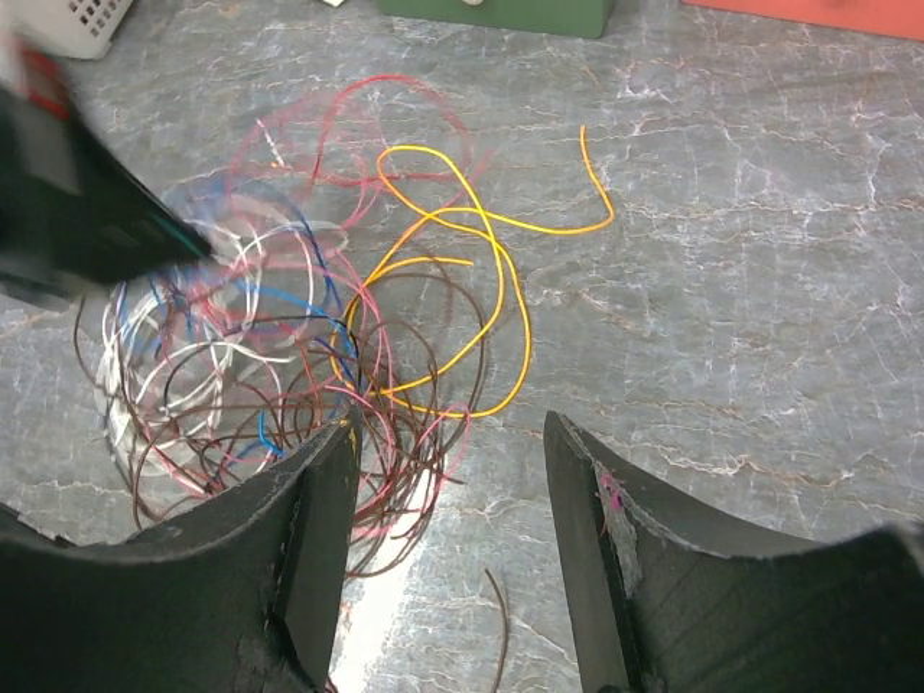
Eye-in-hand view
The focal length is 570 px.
You're trying to reach the green tray near <534, 20>. Move left or right? right
what sideways move puts the gripper in line with the orange tray near <900, 25>? 26.5 cm to the right
